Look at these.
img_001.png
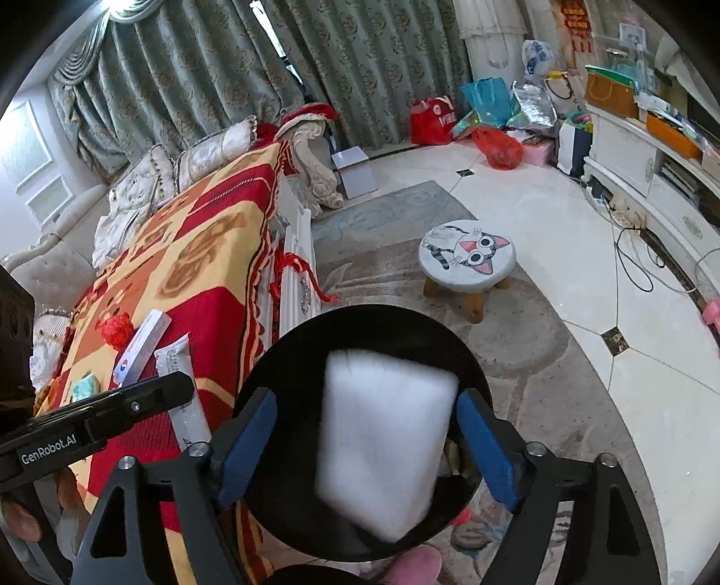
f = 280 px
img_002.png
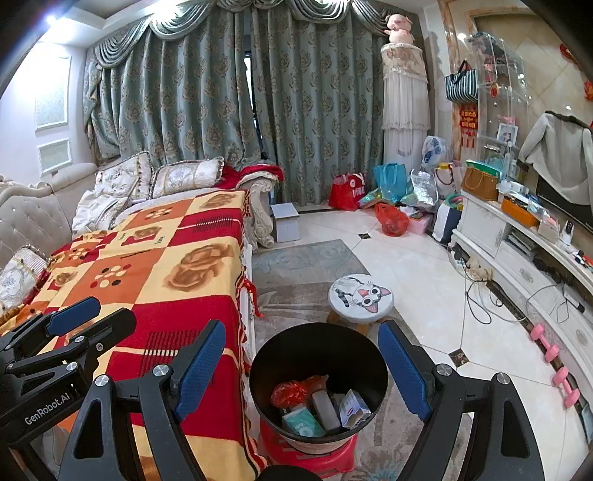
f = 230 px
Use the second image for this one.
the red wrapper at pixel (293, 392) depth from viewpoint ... 38.1 centimetres
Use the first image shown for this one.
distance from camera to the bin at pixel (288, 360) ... 24.7 centimetres
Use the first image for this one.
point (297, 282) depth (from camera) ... 65.4 centimetres
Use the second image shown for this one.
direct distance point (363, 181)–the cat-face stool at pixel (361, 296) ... 155.4 centimetres
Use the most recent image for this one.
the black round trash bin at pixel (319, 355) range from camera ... 41.1 centimetres
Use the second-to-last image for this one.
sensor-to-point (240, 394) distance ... 21.5 centimetres
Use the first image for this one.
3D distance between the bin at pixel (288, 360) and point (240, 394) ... 5.5 centimetres
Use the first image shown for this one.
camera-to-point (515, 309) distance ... 71.9 centimetres
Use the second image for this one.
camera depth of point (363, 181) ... 206.3 centimetres
